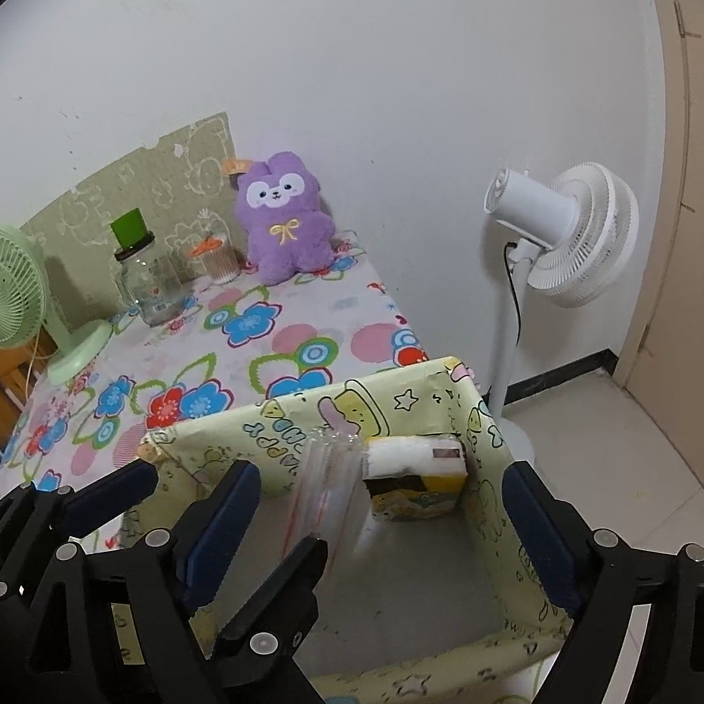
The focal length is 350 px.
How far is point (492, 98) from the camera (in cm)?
50.3
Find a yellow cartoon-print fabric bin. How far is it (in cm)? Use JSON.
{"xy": [411, 400], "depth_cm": 19.5}
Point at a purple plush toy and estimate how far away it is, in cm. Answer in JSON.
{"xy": [283, 216], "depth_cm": 46.4}
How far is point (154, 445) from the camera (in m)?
0.175
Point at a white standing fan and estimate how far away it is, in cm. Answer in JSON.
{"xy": [561, 234], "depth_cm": 52.1}
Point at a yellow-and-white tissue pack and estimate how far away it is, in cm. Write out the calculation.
Location: (414, 474)
Edges: (362, 479), (466, 476)
Span in pixels = sqrt((466 - 362)^2 + (479 - 476)^2) = 104 px
Actual span ≈ 4.9 cm
Distance from the camera = focal length * actual span / span in pixels = 350 * 4.9 / 104 = 16.5 cm
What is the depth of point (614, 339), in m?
1.102
